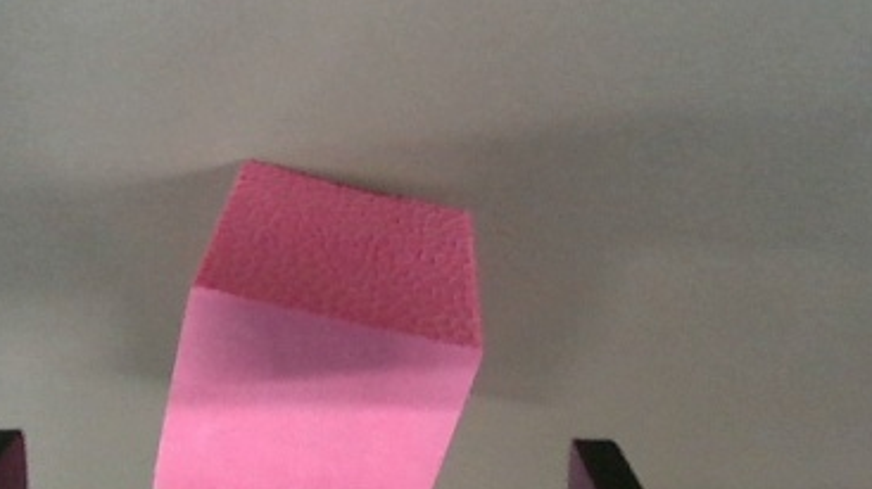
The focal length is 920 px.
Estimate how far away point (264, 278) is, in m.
0.192
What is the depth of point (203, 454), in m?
0.201
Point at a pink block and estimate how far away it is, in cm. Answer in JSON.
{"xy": [331, 335], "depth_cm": 18.7}
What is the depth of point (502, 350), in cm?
25.6
